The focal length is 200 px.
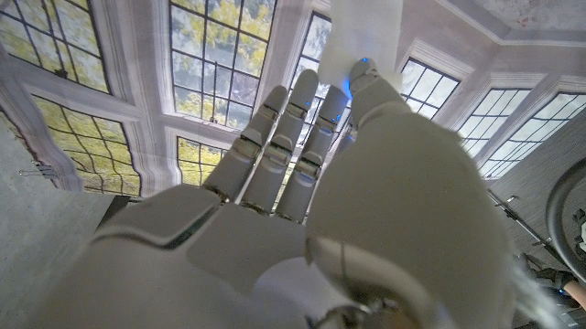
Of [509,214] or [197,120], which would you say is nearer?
[197,120]

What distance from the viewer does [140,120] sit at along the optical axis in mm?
473

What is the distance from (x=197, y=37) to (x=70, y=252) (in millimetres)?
1251

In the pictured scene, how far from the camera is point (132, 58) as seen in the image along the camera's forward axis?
14.94 inches

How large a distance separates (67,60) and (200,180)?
37.4 cm

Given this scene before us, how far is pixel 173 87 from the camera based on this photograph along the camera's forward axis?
42.3cm

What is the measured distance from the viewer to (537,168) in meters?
1.41

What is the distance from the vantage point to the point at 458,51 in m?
0.45

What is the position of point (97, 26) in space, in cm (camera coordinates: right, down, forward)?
(-33.9, -22.9, 34.6)

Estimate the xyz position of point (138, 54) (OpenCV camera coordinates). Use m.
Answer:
(-0.292, -0.200, 0.376)

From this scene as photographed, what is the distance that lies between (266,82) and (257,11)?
11.5 centimetres

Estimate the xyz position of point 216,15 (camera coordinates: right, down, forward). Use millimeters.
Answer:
(-137, -248, 348)

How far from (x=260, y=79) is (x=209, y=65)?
0.10m

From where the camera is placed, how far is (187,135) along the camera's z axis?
0.51 meters

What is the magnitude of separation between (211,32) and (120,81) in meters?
0.22

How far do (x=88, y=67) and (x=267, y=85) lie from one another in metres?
0.34

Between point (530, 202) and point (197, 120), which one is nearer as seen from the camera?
point (197, 120)

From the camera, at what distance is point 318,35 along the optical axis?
386mm

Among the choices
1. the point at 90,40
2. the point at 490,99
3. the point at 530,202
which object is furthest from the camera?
the point at 530,202

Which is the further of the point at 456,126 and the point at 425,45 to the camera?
the point at 456,126

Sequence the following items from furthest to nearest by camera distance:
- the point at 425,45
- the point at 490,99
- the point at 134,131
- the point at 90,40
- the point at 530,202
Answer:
the point at 530,202 > the point at 490,99 > the point at 134,131 > the point at 425,45 > the point at 90,40

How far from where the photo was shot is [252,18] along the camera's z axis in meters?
0.36

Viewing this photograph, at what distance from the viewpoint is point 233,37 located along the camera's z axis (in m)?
0.37
